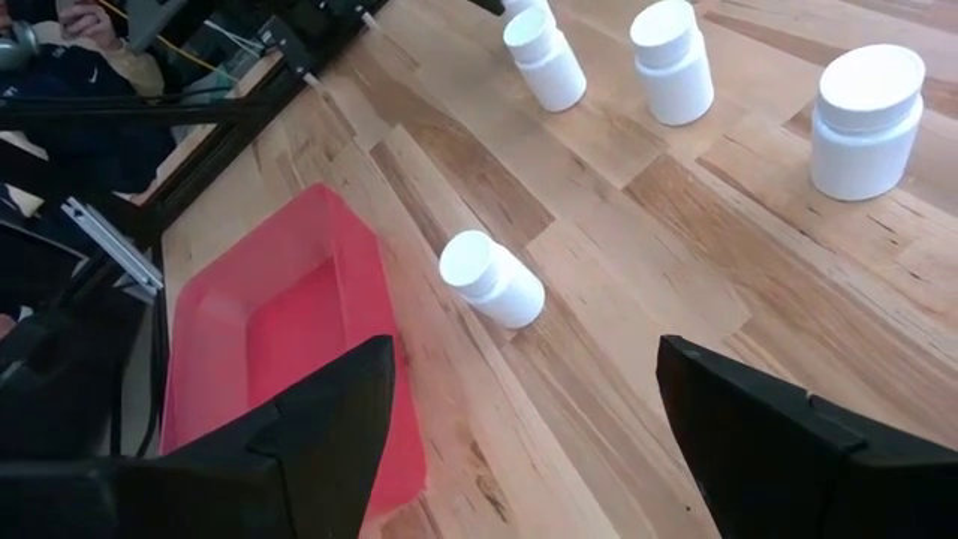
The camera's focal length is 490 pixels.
Tell me if the white bottle @ x=494, y=282 would slide into a 0.07m opening without touching the sides.

yes

Could you tell me how far apart the red basket @ x=285, y=304 and the white bottle @ x=494, y=282 really are (metres)? Round it.

0.27m

